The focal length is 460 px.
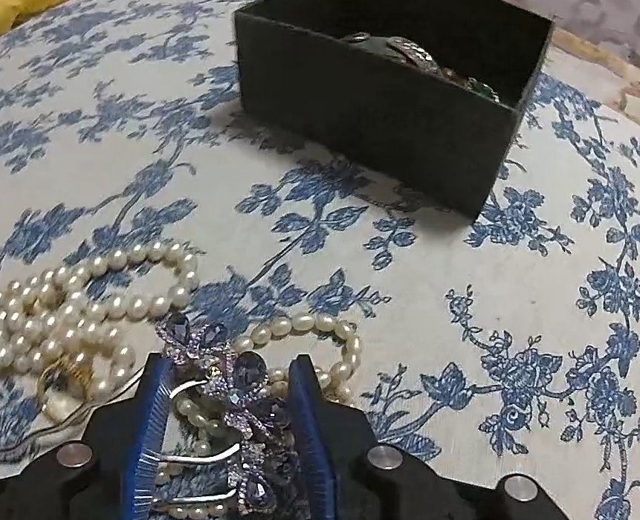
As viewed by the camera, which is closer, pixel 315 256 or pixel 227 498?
pixel 227 498

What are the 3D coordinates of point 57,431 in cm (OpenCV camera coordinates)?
(-8.1, 5.6, 12.0)

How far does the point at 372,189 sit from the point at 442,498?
14.3 centimetres

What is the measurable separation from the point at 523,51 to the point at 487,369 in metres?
0.183

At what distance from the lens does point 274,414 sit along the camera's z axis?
4.98 inches

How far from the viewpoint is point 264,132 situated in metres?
0.215

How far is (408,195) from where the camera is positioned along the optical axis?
19.5cm

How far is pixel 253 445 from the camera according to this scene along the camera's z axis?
12.3 cm

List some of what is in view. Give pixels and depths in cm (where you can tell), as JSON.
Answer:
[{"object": "pearl necklace", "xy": [91, 306]}, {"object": "purple jeweled hairpin", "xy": [247, 417], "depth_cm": 12.4}, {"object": "floral bedspread", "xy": [603, 351], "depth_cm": 15.4}, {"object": "black box", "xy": [380, 113], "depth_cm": 17.8}]

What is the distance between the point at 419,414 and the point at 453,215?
0.288ft

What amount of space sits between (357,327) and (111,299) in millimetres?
85

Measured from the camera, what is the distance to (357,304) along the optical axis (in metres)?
0.160

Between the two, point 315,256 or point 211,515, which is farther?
point 315,256

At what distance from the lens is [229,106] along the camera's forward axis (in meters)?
0.227

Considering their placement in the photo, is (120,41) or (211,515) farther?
(120,41)

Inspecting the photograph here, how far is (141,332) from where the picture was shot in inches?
5.73

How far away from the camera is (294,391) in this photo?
108 mm

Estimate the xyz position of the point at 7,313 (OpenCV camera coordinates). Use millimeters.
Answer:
(-109, 20, 134)
